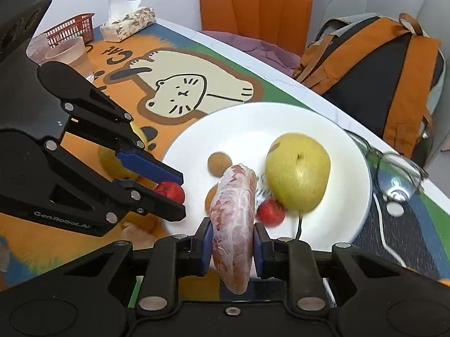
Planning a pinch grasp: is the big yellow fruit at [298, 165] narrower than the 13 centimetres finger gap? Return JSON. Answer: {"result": true}
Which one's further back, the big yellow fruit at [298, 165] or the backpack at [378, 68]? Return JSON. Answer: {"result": "backpack"}
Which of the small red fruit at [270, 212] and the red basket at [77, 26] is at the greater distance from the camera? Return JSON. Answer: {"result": "red basket"}
